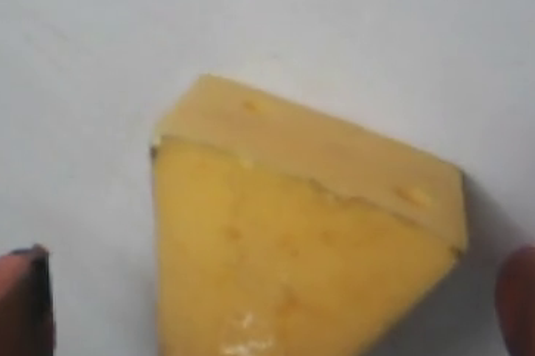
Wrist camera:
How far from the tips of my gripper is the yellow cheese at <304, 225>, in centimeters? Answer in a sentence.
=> The distance from the fingertips to the yellow cheese at <304, 225> is 2.1 cm.
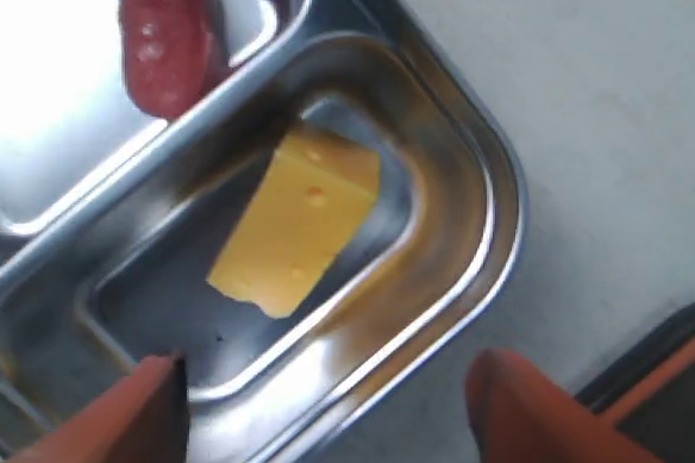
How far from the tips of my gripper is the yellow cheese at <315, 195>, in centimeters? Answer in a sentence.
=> The distance from the fingertips to the yellow cheese at <315, 195> is 6.7 cm.
